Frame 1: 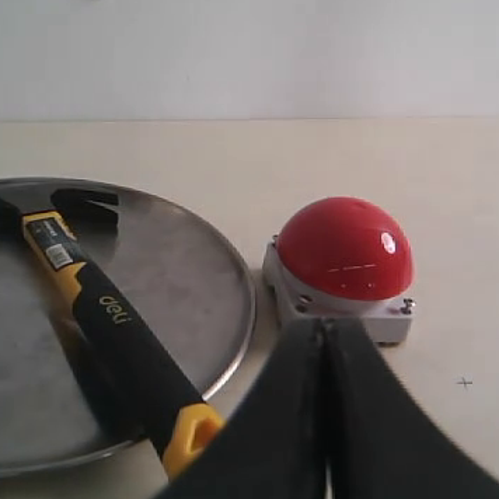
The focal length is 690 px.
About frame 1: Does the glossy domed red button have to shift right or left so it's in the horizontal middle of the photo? left
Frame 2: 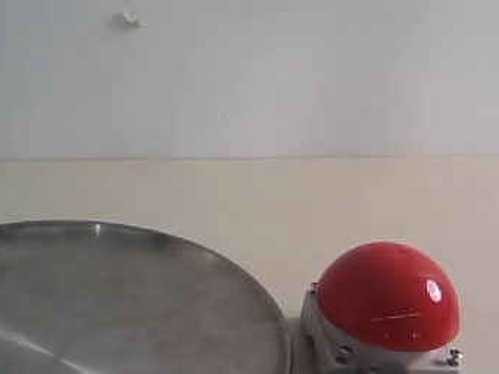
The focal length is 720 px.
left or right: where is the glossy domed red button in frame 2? right
